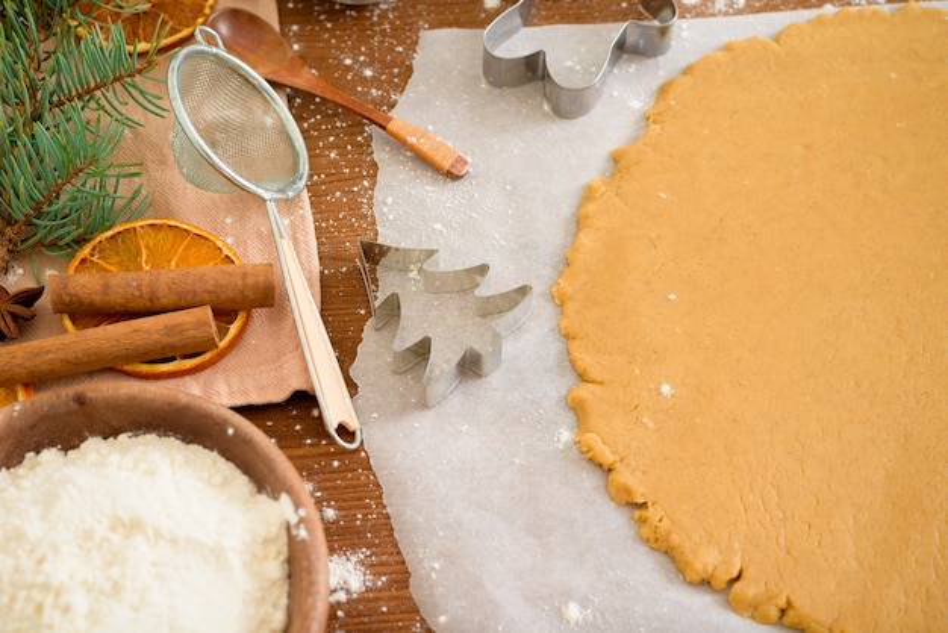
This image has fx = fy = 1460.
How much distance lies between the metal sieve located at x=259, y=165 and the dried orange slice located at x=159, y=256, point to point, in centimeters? 6 cm
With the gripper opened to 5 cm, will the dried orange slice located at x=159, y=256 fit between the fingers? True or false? False
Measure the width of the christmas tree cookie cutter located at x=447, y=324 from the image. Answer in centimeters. 7 cm
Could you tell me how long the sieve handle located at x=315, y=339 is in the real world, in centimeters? 10 cm
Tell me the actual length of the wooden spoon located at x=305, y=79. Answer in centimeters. 12 cm
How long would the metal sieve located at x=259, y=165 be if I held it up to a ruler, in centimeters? 17 cm
